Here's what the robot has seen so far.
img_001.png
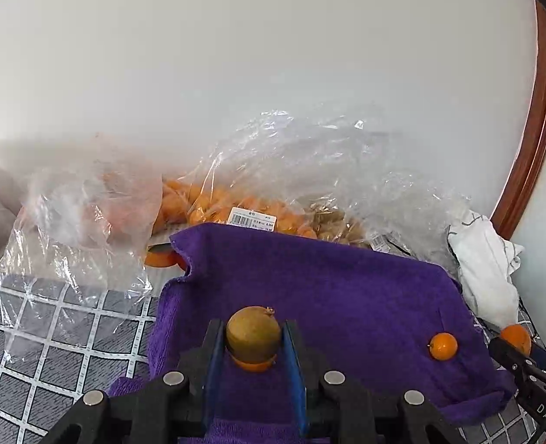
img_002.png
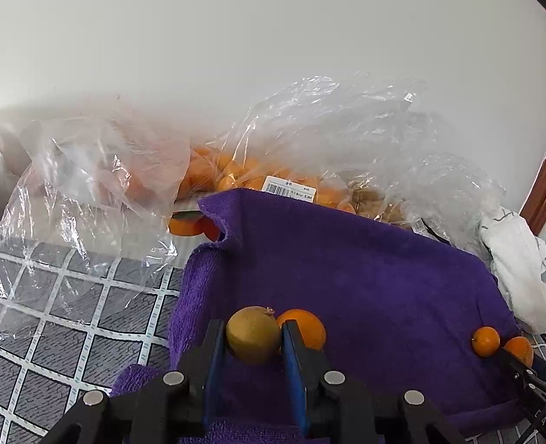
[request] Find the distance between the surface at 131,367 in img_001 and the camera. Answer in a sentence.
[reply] It's 15.6 centimeters away.
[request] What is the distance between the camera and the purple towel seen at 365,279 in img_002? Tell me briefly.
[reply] Depth: 23.8 centimeters.
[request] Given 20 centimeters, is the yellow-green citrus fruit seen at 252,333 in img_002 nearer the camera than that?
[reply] Yes
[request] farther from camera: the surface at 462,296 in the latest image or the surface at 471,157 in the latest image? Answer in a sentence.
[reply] The surface at 471,157 in the latest image is further away.
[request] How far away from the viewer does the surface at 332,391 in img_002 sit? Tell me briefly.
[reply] Around 6.4 centimeters.
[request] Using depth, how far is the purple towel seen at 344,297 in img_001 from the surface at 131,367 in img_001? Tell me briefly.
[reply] Best guess: 22.2 centimeters.
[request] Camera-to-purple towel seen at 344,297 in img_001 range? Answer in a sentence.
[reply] That's 27.8 centimeters.
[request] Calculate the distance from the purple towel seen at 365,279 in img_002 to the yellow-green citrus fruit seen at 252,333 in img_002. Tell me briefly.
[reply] Around 16.8 centimeters.
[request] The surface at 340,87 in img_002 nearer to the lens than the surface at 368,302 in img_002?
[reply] No
